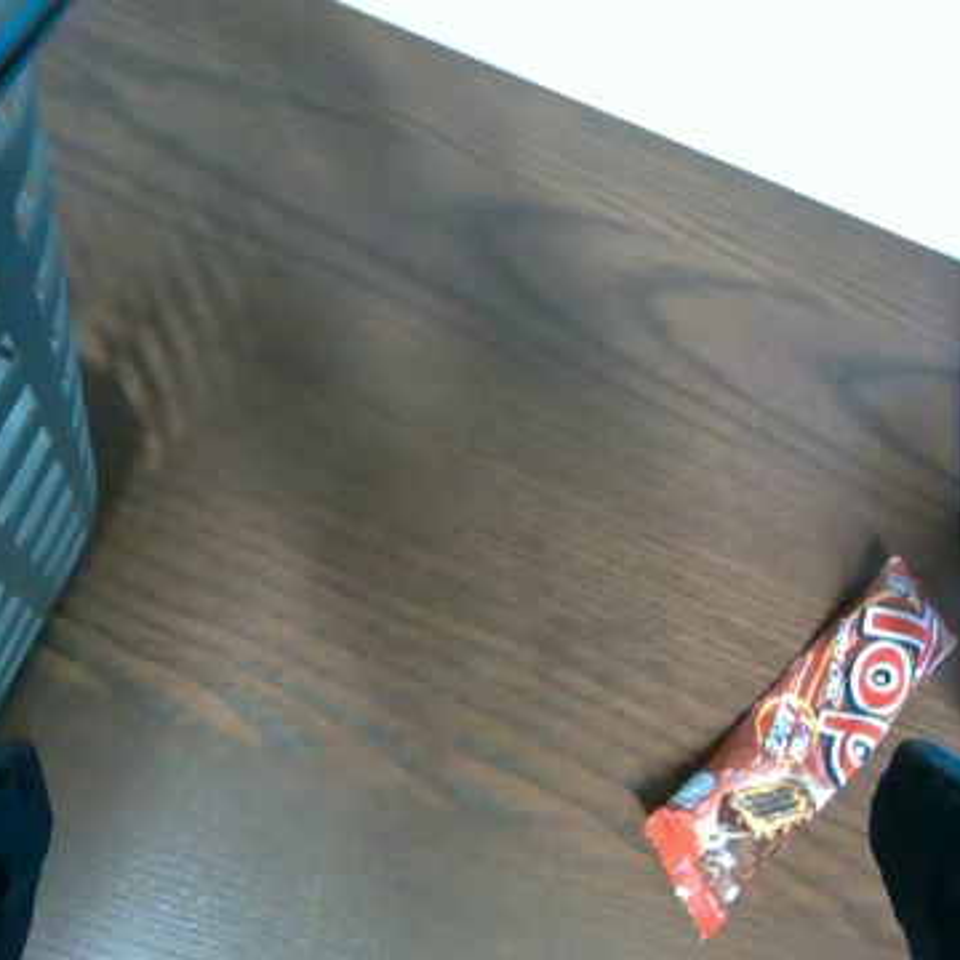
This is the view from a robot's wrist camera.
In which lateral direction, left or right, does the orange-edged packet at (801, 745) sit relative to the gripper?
That's right.
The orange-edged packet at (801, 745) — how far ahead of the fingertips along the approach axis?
194 mm forward.
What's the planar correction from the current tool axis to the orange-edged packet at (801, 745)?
Go 138 mm right and 175 mm down.
